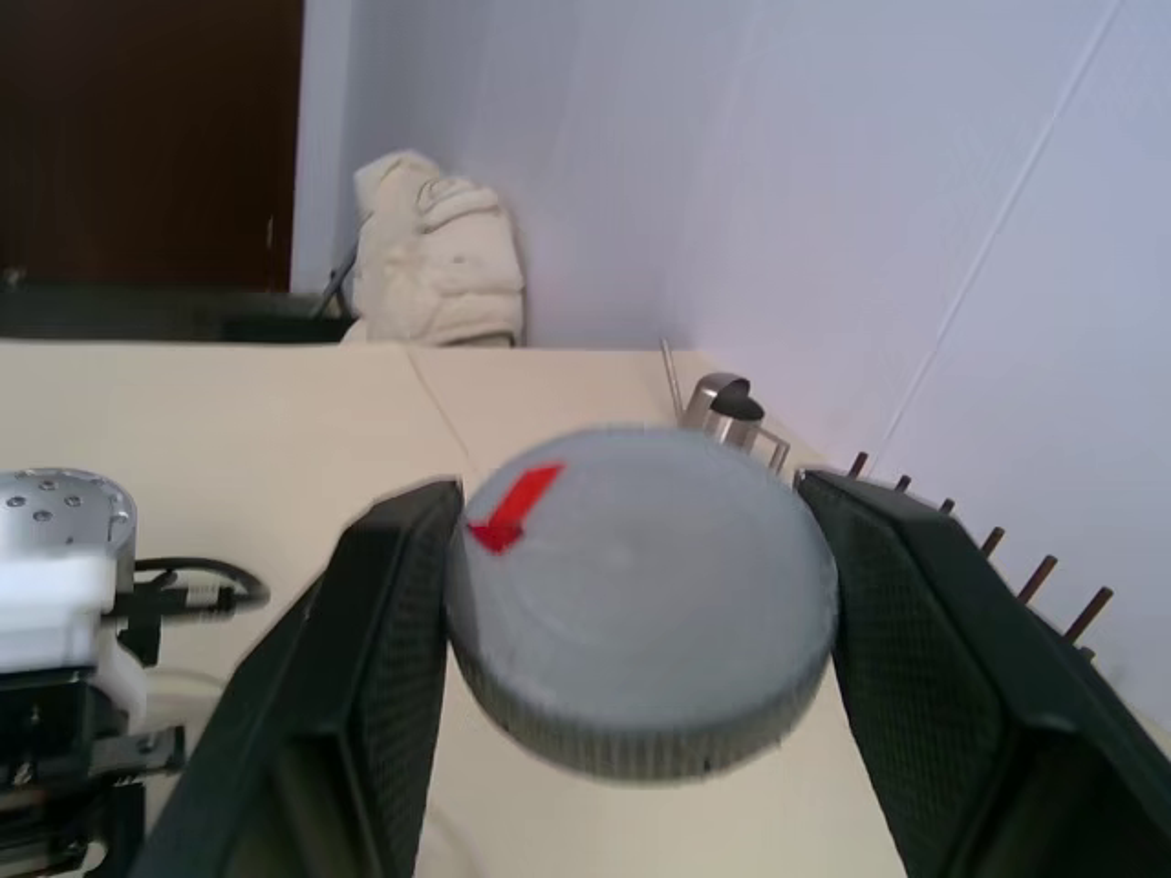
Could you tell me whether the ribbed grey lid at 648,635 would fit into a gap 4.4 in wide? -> yes
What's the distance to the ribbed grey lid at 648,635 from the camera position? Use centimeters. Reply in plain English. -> The ribbed grey lid at 648,635 has a depth from the camera of 7.9 cm.
